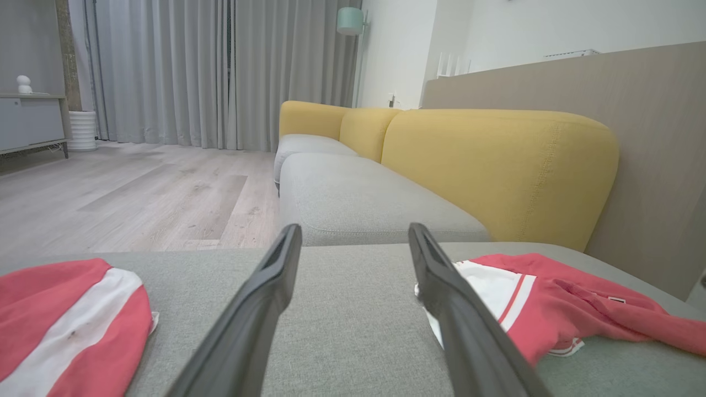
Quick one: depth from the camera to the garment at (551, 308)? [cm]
25.6 cm

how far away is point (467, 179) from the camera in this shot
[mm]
938 mm

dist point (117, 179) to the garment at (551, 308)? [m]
2.367 m

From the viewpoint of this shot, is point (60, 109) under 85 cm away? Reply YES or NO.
NO

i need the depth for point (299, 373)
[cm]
21.8 cm

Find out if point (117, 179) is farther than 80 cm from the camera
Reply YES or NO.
YES

